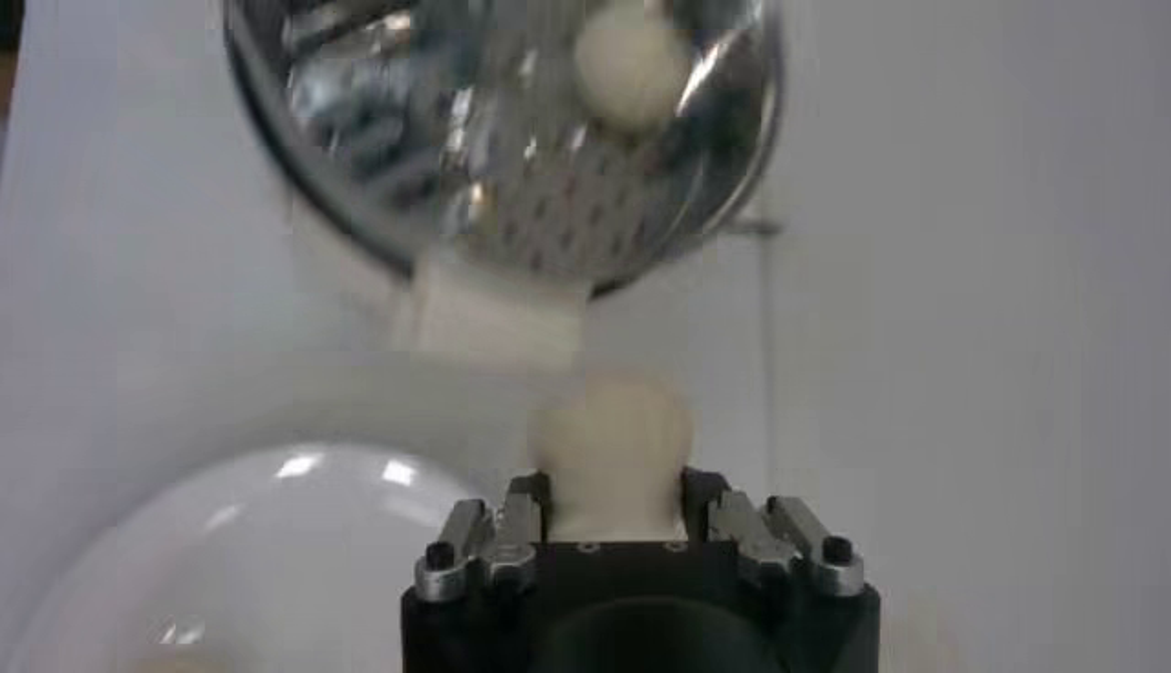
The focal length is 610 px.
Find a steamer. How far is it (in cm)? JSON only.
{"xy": [504, 138], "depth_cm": 35.2}
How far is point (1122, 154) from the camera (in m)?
0.348
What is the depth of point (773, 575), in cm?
14.5
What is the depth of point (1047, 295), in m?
0.376
